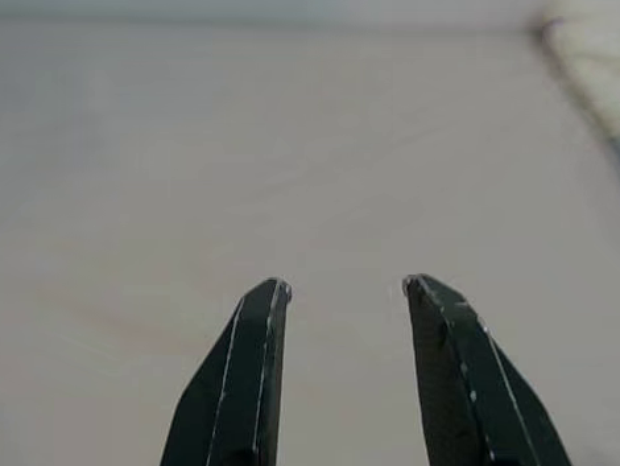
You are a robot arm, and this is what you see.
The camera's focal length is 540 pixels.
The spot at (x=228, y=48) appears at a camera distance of 33 in.
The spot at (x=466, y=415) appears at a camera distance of 3 in.
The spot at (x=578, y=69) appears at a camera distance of 31 in.
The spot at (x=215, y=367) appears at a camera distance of 3 in.
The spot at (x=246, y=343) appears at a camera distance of 3 in.
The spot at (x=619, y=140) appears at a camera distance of 26 in.
